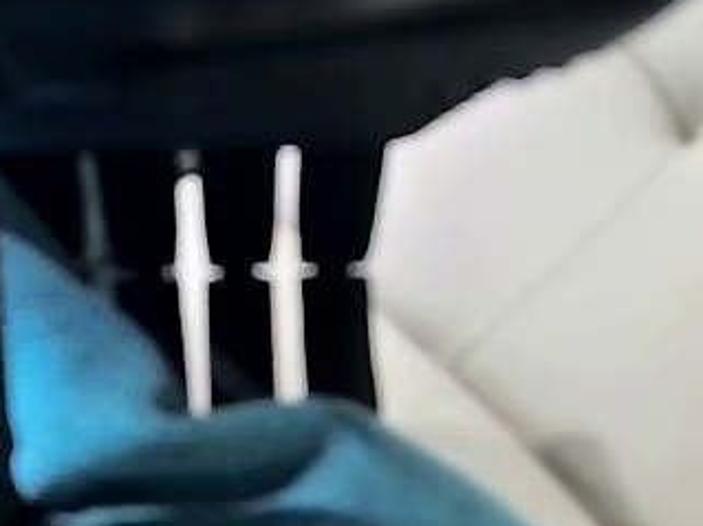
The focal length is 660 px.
**How far is the spot at column 210, row 428 away from the spot at column 87, row 144 (millimeters)?**
45 mm

**As seen in the photo, which lies farther from the camera: the spot at column 505, row 38 or the spot at column 316, row 425?**
the spot at column 316, row 425

**What is the Euclidean distance between the spot at column 644, row 342 and the spot at column 505, row 38 (millimeters)?**
371 mm

**Checking: how far is the spot at column 87, row 144 from my camera right now (millimeters)?**
66 mm

**Does the spot at column 210, row 428 or the spot at column 604, row 375 sit farther from the camera?**
the spot at column 604, row 375

**Camera distance of the spot at column 637, row 318 (millimeters)?**
407 mm

**How far is the spot at column 644, row 342 from where the picture was taken (millimeters)?**
402 mm

